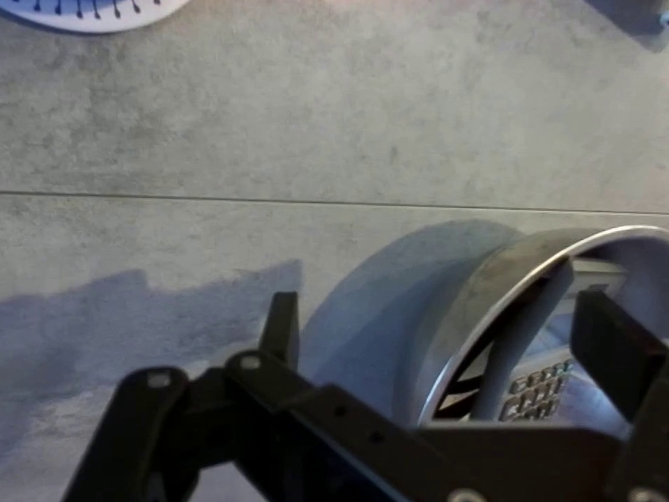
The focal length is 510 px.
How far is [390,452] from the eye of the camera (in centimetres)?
8.0

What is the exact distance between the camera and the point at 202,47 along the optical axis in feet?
0.633

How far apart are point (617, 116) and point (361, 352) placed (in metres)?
0.206

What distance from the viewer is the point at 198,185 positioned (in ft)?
0.695

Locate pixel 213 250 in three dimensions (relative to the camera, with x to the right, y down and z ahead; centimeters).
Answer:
(-5.3, 0.0, 22.6)

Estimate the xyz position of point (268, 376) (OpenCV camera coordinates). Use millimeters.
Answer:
(-14, 27, 110)

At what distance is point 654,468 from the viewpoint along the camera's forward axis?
7.3 cm

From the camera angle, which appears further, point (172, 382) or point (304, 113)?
point (304, 113)

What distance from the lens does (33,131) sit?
180mm

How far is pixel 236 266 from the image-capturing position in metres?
0.233

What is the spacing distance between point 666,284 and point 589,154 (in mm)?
85

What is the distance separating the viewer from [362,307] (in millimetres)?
274

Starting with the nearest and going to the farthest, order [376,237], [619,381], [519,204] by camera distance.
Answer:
[619,381] < [376,237] < [519,204]

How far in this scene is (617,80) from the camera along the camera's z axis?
0.291 m

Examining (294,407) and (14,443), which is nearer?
(294,407)

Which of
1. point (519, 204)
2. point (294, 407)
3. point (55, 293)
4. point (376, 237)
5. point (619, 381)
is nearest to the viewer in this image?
point (294, 407)

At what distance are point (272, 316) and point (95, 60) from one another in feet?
0.380

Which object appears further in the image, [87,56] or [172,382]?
[87,56]

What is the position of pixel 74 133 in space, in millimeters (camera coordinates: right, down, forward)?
(-94, -42, 186)

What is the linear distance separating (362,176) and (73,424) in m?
0.173

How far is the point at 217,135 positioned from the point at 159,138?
0.022 m

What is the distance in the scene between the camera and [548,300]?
0.216 meters

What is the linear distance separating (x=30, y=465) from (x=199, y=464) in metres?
0.162
